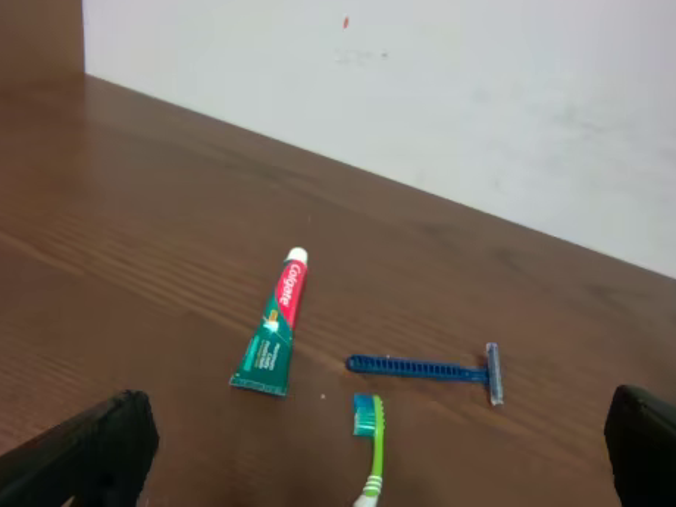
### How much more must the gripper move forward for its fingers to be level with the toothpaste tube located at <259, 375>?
16 cm

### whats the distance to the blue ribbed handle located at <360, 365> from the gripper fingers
24 cm

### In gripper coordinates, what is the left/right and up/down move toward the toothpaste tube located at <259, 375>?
left 7 cm, then down 13 cm

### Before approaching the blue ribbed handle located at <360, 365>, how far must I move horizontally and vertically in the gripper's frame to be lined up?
left 1 cm, then down 15 cm

